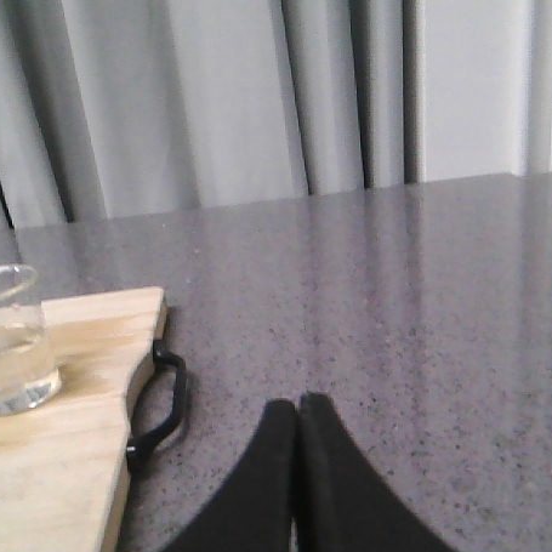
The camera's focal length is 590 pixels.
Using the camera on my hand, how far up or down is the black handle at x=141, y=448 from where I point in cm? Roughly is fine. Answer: down by 9 cm
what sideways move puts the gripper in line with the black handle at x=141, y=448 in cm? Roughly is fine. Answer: left by 7 cm
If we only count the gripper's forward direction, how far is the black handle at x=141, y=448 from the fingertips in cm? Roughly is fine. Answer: 13 cm
